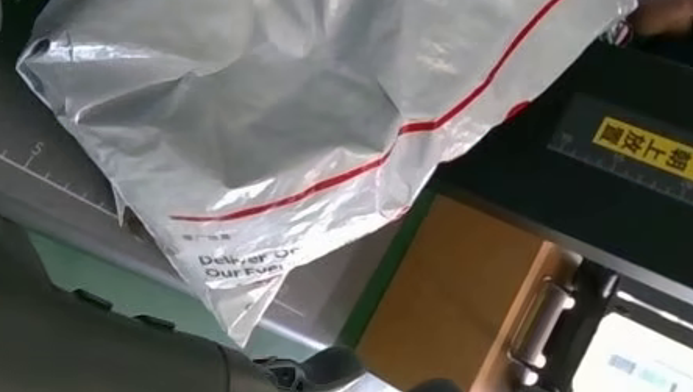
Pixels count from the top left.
- Compared with the point at (369, 100), is the point at (523, 197) closer to the camera? Answer yes or no.
- No
- What's the distance to the point at (189, 172) from the camera position?
- 10.2 in
- Determine whether the point at (437, 14) is positioned farther from the camera than the point at (640, 138). Answer yes or no.
- No
- Camera-to-point at (448, 114) range?
- 11.2 in
- From the camera, how far is the point at (184, 147)?
- 10.1 in
